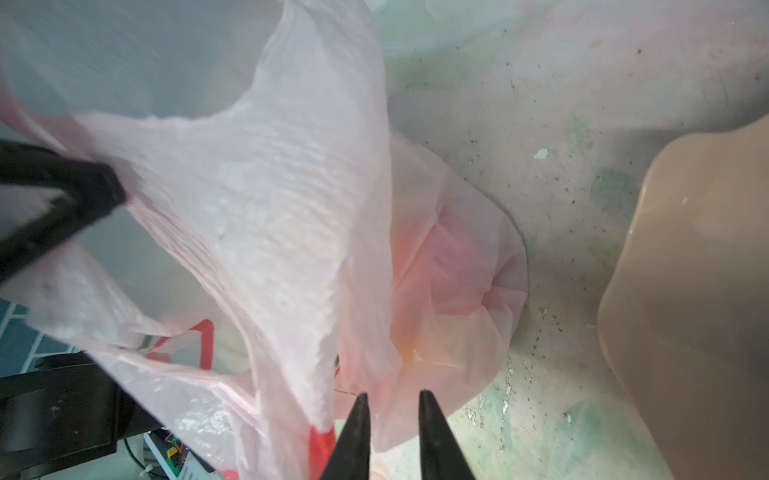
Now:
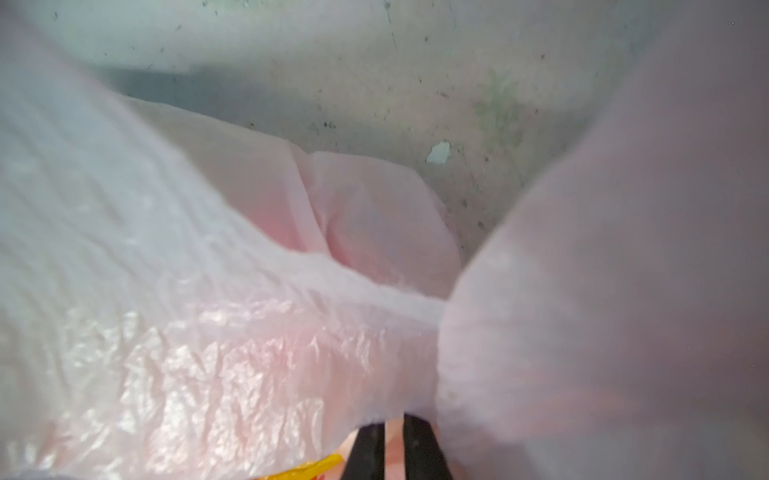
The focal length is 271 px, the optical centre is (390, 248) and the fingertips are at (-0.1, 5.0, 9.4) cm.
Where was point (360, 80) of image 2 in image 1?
[495, 120]
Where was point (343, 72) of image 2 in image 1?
[485, 116]
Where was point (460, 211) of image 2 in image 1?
[554, 182]
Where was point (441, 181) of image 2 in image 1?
[542, 167]
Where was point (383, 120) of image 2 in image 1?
[507, 138]
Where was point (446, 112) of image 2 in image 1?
[546, 134]
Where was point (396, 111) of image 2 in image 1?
[516, 134]
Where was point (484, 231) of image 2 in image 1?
[568, 193]
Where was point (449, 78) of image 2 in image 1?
[548, 118]
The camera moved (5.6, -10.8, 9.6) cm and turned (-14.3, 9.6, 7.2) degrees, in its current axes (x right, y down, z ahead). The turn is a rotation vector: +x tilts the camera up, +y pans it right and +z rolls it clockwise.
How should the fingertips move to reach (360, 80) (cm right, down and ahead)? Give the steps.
Match in image 1: (495, 120)
Lens distortion: small
Without the rotation = (495, 120) rotated by (14.3, -9.6, -7.2) degrees = (436, 22)
Shift in x = 436 - 360 = 76 px
Pixels from centre = 436 - 390 = 46 px
Depth = (focal length * move right - pixels from centre * move ahead) / shift = (271 * 5.6 - 46 * 9.6) / 76 = (1517.6 - 441.6) / 76 = 1076 / 76 = 14.2 cm
Right of the camera ≈ -1.6 cm
Down from the camera ≈ -8.3 cm
Offset = (right, down, depth) - fingertips = (-1.6, -8.3, 14.2) - (-0.1, 5.0, 9.4) = (-1.5, -13.3, 4.8) cm
Would the fingertips close on that exact spot? no
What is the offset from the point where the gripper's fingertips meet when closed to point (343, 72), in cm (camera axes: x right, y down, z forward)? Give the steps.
Match in image 1: (485, 116)
Lens distortion: small
Without the rotation = (485, 116) rotated by (14.3, -9.6, -7.2) degrees = (425, 17)
Shift in x = 425 - 343 = 82 px
Pixels from centre = 425 - 390 = 35 px
Depth = (focal length * move right - pixels from centre * move ahead) / shift = (271 * 5.6 - 35 * 9.6) / 82 = (1517.6 - 336) / 82 = 1181.6 / 82 = 14.4 cm
Right of the camera ≈ -2.5 cm
Down from the camera ≈ -8.8 cm
Offset = (right, down, depth) - fingertips = (-2.5, -8.8, 14.4) - (-0.1, 5.0, 9.4) = (-2.4, -13.8, 5.0) cm
Would the fingertips close on that exact spot? no
